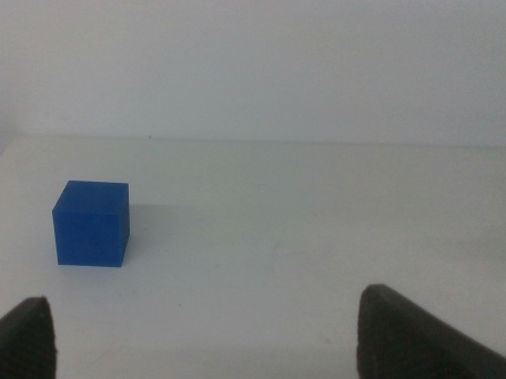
Prompt: I'm aiming for the blue cube: left or right from here?
Response: left

Prompt: gripper pushed 60 centimeters where it points... still short of the blue cube? True or false?
Response: false

